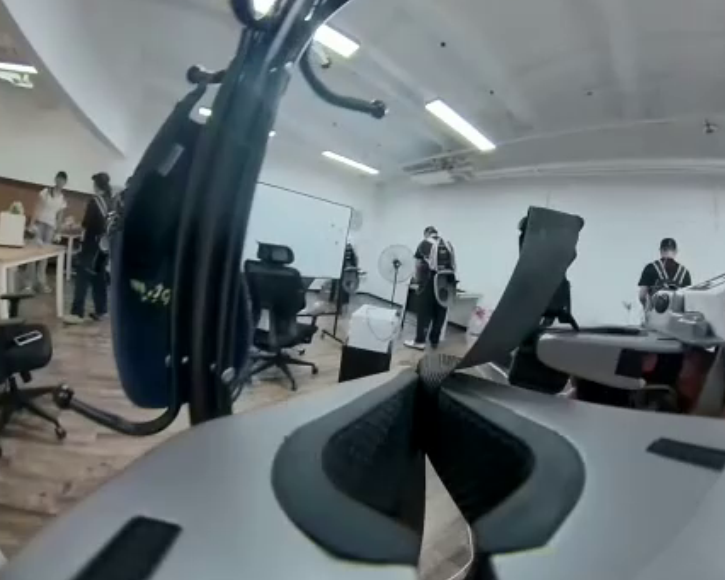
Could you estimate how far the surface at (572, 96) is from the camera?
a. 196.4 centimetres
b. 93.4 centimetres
a.
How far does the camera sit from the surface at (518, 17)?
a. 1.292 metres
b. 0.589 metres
a.
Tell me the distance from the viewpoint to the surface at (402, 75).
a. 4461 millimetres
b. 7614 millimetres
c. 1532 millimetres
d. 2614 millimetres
d.
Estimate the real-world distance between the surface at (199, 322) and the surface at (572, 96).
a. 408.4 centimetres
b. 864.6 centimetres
a.
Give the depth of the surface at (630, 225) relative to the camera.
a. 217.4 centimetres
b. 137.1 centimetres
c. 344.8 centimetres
a.
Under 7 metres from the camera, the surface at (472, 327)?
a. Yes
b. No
a.
